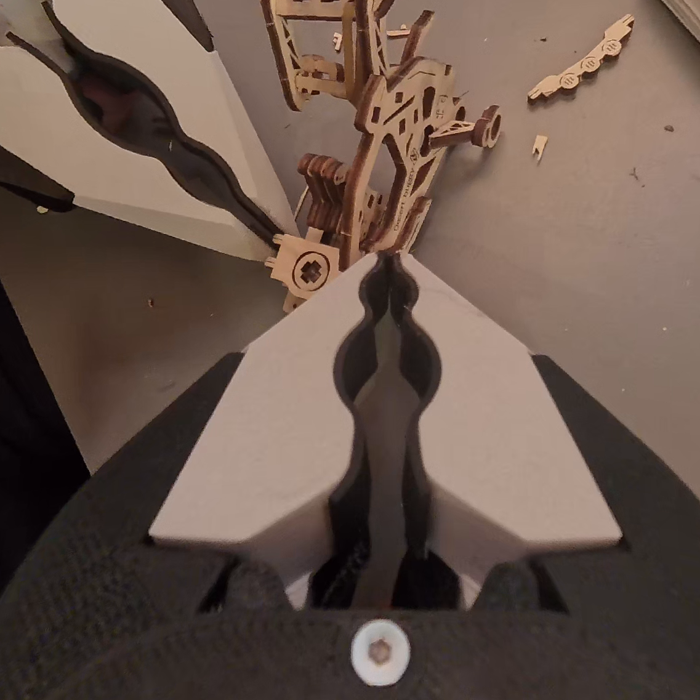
[request] distance camera the plate at (307, 272)
Answer in cm. Roughly is fine. Digits only.
[reply] 16
[request] Okay, the spot at pixel (531, 109) versus the spot at pixel (295, 568): which one's closer to the camera?
[reply] spot at pixel (295, 568)
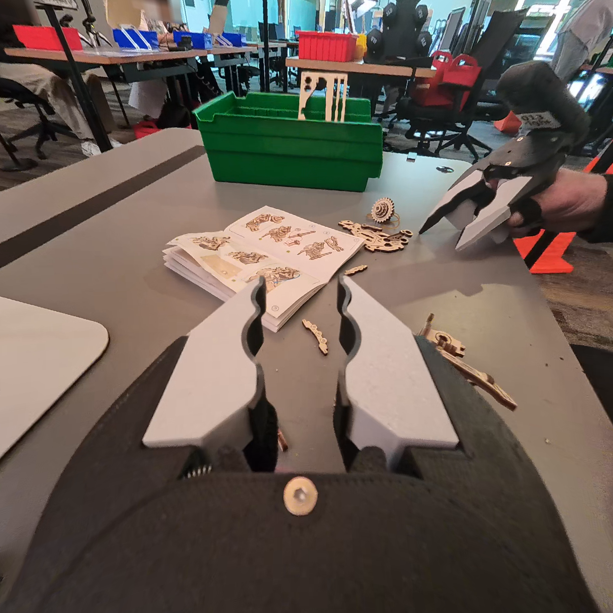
[request] distance camera the open instruction booklet at (266, 252)
Answer in cm. Roughly is fine. Digits only.
[reply] 33
[request] Okay, the spot at pixel (121, 354) versus the green bin at (287, 147): which one's closer to the camera?
[reply] spot at pixel (121, 354)
